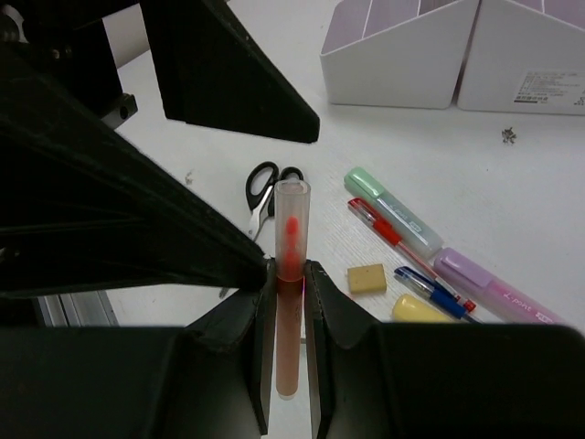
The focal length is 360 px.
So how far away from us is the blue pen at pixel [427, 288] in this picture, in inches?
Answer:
The range from the camera to the blue pen at pixel [427, 288] is 12.2 in.
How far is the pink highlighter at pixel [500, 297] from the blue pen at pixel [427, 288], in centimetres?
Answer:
Straight-line distance, the pink highlighter at pixel [500, 297] to the blue pen at pixel [427, 288]: 5.6 cm.
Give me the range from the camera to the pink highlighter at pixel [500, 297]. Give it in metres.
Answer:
Measured from the camera, the pink highlighter at pixel [500, 297] is 0.288 m away.
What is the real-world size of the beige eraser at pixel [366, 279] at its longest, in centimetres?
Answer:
Lengthwise, the beige eraser at pixel [366, 279] comes in at around 3.3 cm.
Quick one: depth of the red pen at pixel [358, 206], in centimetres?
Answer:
Seen from the camera, the red pen at pixel [358, 206] lies at a depth of 36.0 cm.
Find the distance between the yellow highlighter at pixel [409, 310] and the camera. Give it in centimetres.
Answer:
Seen from the camera, the yellow highlighter at pixel [409, 310] lies at a depth of 29.4 cm.
